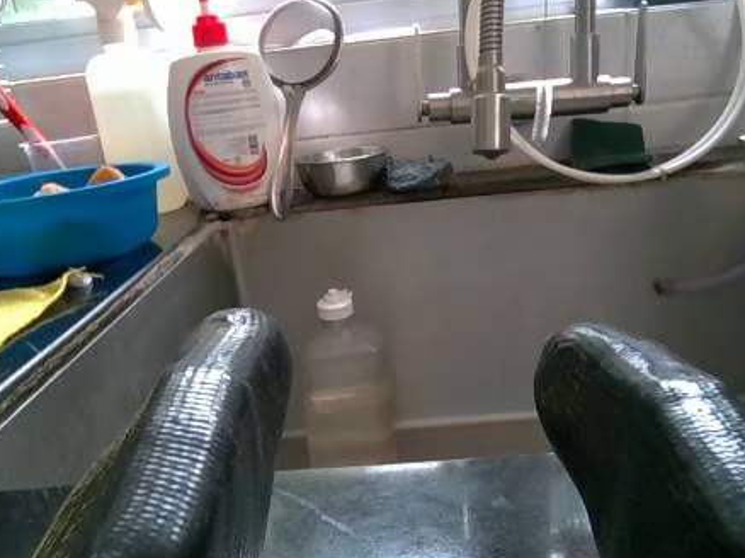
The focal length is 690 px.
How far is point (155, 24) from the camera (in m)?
0.57
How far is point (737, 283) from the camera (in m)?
0.58
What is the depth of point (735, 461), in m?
0.06
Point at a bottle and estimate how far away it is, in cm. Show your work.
Pixel: (347, 398)
Endpoints: (308, 381), (386, 374)
Size in the image = sqrt((386 - 308)**2 + (381 - 374)**2) = 78 px
True size ~ 6.5 cm
Depth = focal length * true size / size in the image = 690 * 6.5 / 78 = 57.5 cm
